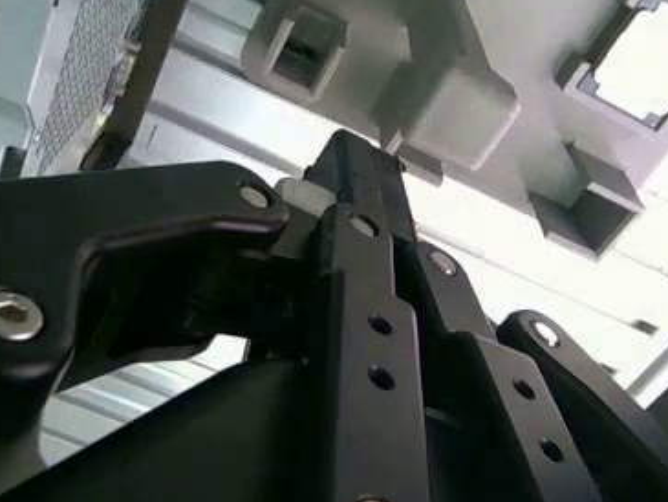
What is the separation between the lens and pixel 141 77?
1.147 ft

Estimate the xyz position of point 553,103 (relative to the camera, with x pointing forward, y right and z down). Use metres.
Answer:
(0.365, 0.110, -0.074)

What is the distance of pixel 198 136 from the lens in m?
0.389

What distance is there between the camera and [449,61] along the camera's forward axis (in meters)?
0.221

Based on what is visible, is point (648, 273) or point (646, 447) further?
point (648, 273)

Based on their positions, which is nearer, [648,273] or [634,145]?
[634,145]

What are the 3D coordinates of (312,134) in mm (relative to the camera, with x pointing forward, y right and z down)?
(386, -12, -62)

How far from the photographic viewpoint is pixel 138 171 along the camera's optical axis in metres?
0.102

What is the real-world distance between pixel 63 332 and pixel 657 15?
32.8cm

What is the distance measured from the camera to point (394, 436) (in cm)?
7.6

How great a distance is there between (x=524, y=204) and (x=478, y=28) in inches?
4.10

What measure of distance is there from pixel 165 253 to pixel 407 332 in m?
0.034

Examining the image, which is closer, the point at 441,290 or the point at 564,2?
the point at 441,290

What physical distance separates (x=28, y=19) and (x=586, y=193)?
299 millimetres

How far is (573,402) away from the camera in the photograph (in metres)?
0.109

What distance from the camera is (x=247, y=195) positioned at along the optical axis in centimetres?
11.1

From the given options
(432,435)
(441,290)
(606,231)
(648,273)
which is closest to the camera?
(432,435)

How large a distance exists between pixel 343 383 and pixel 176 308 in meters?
0.036

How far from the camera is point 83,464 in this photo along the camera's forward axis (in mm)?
66

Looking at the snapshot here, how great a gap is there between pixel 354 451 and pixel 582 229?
0.339 meters

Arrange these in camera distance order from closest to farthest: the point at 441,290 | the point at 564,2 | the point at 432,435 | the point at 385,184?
the point at 432,435
the point at 441,290
the point at 385,184
the point at 564,2

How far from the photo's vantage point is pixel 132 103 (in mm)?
358

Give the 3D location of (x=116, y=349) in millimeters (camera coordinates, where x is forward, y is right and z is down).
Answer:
(102, -31, 14)
